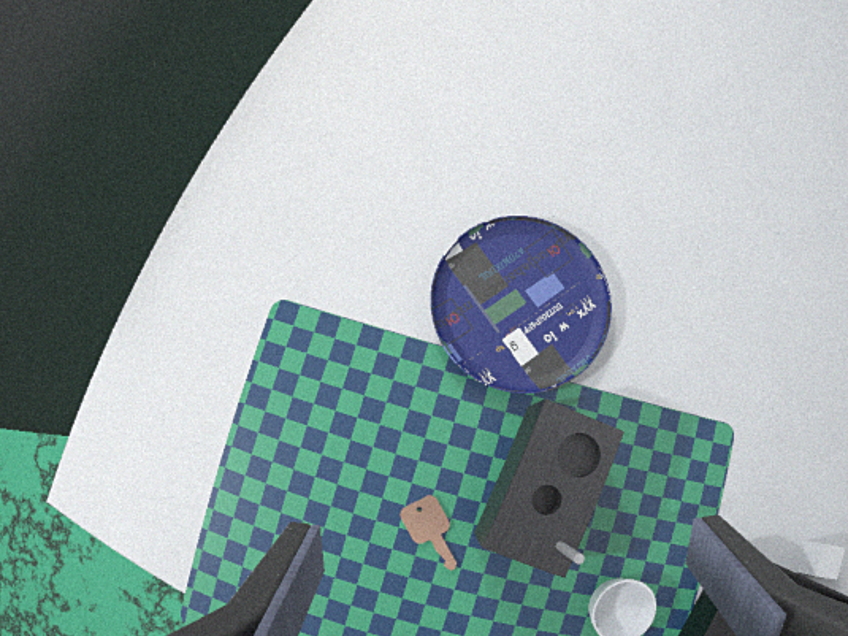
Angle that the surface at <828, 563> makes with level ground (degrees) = 1°
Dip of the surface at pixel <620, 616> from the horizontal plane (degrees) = 0°
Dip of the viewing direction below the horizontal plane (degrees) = 76°
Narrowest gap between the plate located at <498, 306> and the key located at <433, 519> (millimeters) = 85 mm
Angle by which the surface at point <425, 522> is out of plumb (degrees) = 90°
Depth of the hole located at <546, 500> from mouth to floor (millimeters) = 18 mm
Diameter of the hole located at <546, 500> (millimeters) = 18 mm
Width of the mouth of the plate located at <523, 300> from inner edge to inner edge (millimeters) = 130 mm
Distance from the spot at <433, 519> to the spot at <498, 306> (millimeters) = 157 mm
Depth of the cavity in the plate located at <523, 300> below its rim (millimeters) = 9 mm
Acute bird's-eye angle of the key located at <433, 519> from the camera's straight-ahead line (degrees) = 26°
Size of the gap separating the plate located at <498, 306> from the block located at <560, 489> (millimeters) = 8 mm
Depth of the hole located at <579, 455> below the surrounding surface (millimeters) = 12 mm
